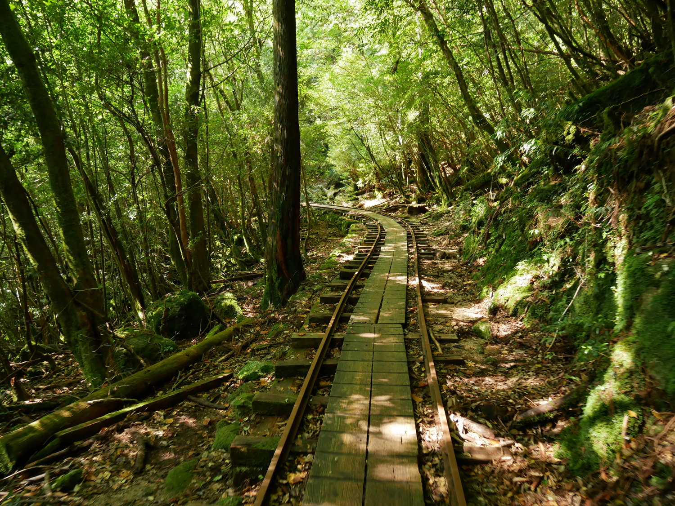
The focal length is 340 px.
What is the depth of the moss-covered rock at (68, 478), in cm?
292.0
